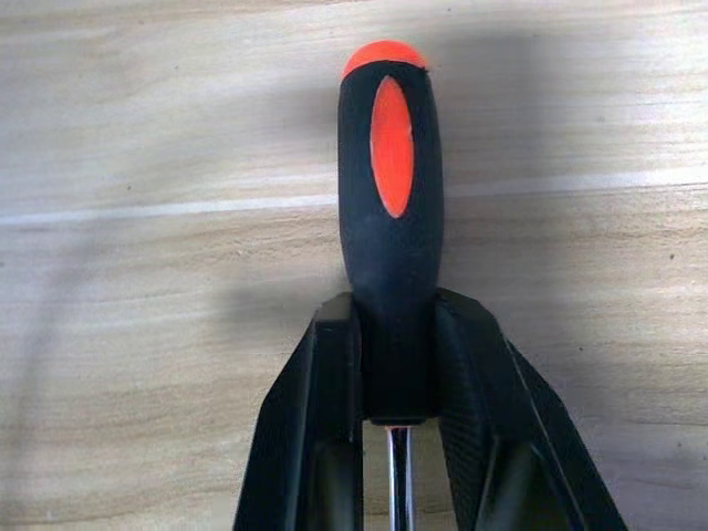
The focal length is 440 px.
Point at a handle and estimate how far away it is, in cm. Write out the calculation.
Position in the image: (389, 138)
Opposite edges: (384, 41), (399, 420)
Span in the image = sqrt((399 - 384)^2 + (420 - 41)^2) = 379 px
Physical span ≈ 8.3 cm
Depth = focal length * physical span / span in the image = 440 * 8.3 / 379 = 9.6 cm
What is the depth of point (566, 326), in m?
0.10
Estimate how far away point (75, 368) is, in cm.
11.1
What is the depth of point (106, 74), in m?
0.13
